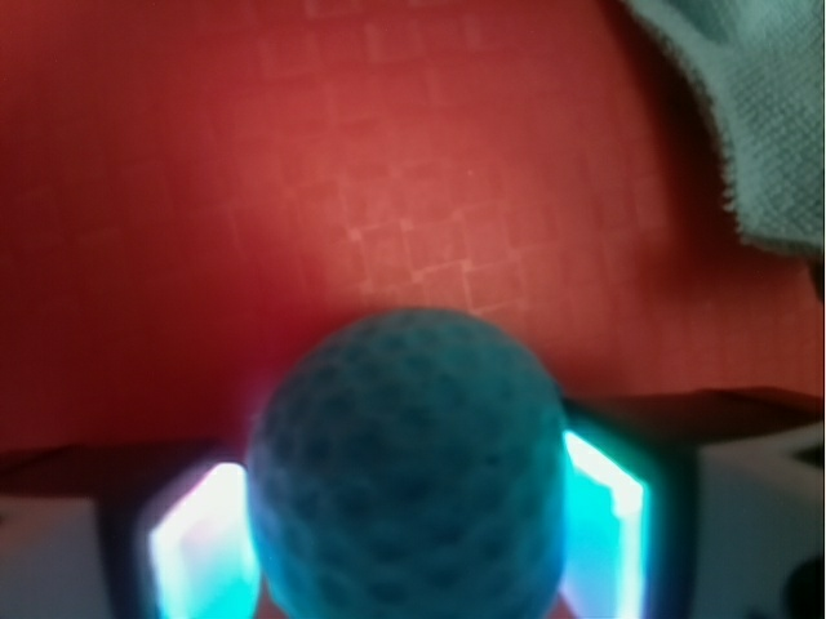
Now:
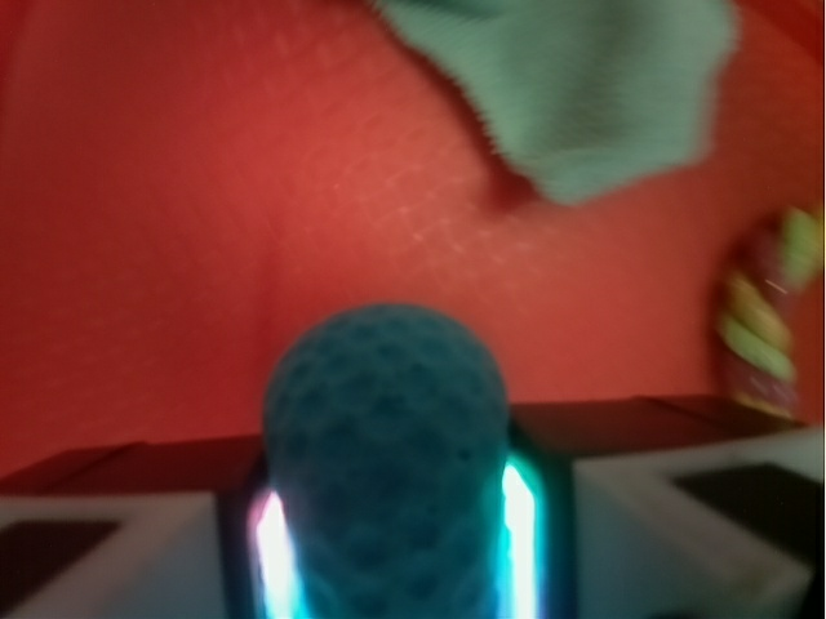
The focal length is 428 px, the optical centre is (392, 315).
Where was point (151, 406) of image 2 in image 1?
[20, 443]
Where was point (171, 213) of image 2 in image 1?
[175, 117]
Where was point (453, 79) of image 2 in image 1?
[673, 90]
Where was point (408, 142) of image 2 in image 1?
[594, 149]
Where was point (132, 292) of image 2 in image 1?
[51, 231]
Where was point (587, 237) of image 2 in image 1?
[758, 362]
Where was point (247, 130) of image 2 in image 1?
[360, 33]
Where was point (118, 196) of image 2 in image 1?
[92, 59]
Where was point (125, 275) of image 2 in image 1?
[51, 198]
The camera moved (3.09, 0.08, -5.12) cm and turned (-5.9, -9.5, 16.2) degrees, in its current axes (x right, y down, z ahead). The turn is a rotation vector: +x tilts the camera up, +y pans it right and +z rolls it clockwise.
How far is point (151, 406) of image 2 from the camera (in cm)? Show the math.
In image 1: (20, 443)
Lens distortion: too large to triangulate
Depth by eye ≈ 12.7 cm
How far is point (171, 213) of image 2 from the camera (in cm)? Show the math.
In image 1: (175, 117)
Lens distortion: too large to triangulate
Depth by eye ≈ 11.6 cm
